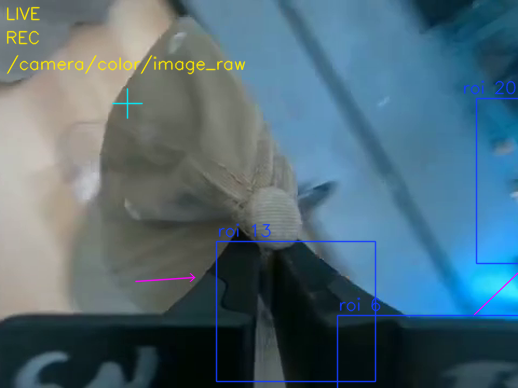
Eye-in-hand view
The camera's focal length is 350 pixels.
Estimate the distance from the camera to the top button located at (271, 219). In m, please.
0.09 meters
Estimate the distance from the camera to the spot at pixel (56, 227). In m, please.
0.38 meters
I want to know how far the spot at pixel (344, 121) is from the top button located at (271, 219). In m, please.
1.95 meters
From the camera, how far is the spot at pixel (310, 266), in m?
0.08 meters
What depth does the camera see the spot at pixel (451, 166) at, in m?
2.36 meters
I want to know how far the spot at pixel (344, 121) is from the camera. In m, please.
1.95 meters
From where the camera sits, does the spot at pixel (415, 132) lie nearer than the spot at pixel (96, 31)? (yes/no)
no
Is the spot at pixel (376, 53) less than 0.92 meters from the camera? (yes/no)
no
